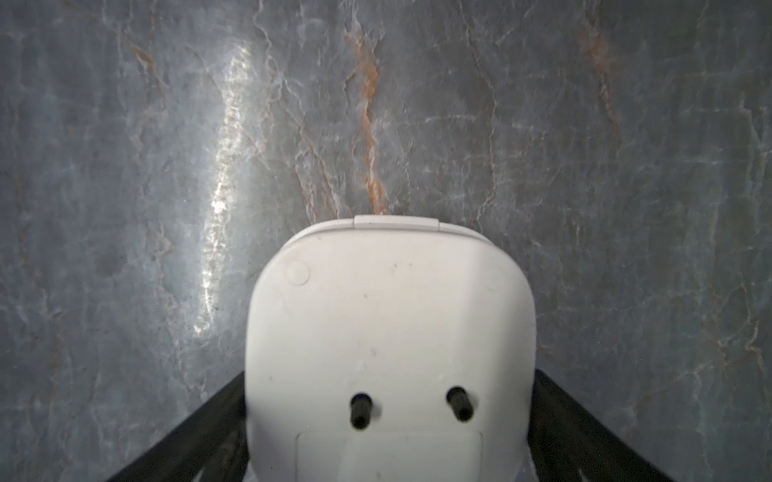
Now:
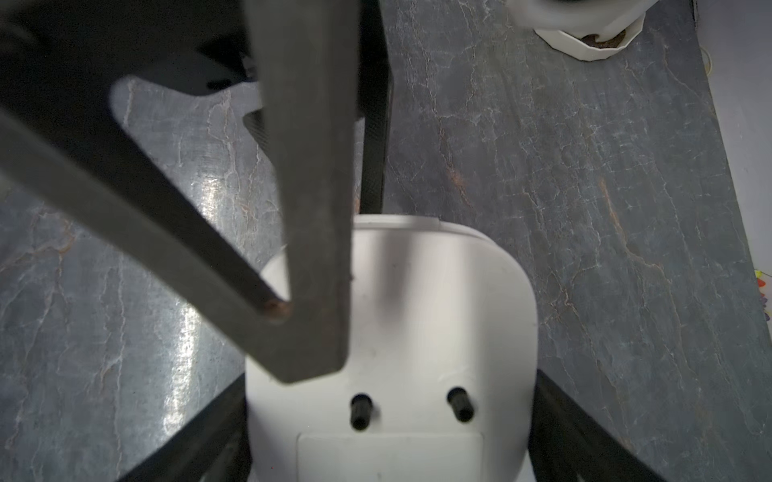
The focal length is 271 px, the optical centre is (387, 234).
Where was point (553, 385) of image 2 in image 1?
on the gripper
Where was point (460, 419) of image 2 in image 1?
moved
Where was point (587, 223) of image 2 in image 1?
out of view
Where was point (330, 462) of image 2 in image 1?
moved
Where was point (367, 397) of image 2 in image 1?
moved
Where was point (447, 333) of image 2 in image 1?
moved
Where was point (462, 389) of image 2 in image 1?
moved
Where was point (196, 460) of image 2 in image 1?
on the gripper
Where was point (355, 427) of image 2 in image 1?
moved
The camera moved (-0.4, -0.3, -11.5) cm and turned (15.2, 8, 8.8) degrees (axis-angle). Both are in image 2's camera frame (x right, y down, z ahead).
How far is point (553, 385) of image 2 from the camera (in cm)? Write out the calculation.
In image 1: it moves with the camera, so can't triangulate
Estimated depth ≈ 8.5 cm
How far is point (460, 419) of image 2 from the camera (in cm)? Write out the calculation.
In image 1: it moved, so can't triangulate
Estimated depth ≈ 7.2 cm
